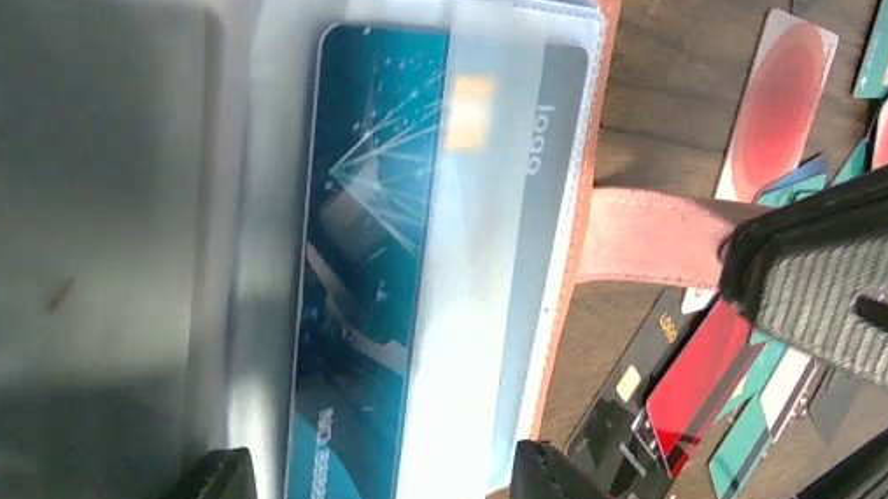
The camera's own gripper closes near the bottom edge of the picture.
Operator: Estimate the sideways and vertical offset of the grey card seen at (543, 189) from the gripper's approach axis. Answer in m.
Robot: right by 0.03 m, then up by 0.03 m
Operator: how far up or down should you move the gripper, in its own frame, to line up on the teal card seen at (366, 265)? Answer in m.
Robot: up by 0.03 m
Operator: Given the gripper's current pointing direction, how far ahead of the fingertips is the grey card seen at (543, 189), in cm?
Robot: around 4 cm
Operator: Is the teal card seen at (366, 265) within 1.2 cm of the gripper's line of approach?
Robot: no
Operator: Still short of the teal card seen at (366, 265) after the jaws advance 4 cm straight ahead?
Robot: no
